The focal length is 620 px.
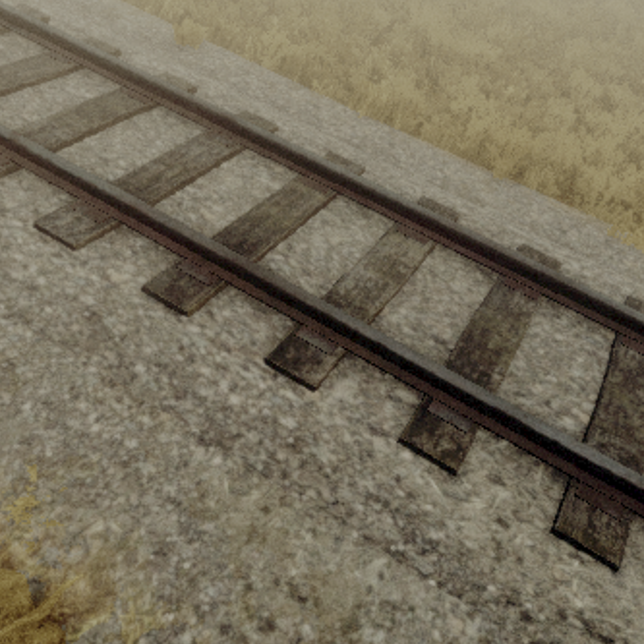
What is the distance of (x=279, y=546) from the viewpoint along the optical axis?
11.0ft

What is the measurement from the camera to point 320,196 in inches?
208

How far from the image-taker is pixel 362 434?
12.3ft

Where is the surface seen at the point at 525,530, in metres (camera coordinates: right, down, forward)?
(1.15, 1.17, 3.46)

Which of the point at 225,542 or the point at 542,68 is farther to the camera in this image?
the point at 542,68

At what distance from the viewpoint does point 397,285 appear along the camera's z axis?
4.65 metres

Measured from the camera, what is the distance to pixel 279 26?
8.50m

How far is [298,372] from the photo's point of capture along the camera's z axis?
392cm

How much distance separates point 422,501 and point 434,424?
499 mm

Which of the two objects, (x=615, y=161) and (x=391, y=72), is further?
(x=391, y=72)

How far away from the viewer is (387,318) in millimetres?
4468

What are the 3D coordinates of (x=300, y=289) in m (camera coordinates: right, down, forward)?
(-0.13, -0.23, 4.19)

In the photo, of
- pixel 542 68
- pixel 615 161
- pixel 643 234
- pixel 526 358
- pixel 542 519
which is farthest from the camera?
pixel 542 68

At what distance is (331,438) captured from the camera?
371 cm

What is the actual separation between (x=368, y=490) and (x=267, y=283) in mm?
1521

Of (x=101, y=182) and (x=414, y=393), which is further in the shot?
(x=101, y=182)

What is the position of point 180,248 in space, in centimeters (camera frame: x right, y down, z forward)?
(-100, -54, 450)

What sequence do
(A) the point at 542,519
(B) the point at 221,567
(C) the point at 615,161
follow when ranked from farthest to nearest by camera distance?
(C) the point at 615,161 → (A) the point at 542,519 → (B) the point at 221,567

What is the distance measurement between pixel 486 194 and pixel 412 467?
3530 millimetres

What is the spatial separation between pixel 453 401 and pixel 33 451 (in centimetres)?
245

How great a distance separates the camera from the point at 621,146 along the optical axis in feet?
26.9

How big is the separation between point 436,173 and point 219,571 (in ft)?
14.8

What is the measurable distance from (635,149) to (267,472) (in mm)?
7225
